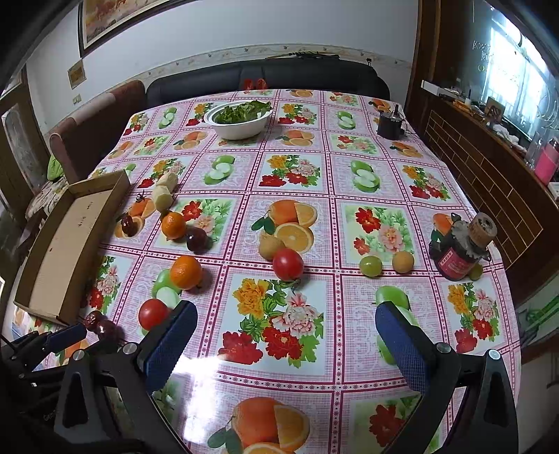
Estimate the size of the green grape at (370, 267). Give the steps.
True span ≈ 2.3 cm
Endpoints: (370, 255), (370, 277)
Span in the image = 277 - 255 = 22 px
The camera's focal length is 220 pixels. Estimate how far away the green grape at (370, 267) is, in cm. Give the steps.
Depth = focal length * true span / span in the image = 220 * 2.3 / 22 = 23.0 cm
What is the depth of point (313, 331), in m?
0.186
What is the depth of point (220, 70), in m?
1.135
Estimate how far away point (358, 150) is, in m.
0.382
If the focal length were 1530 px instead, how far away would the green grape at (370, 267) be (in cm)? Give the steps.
Depth = focal length * true span / span in the image = 1530 * 2.3 / 22 = 160.0 cm
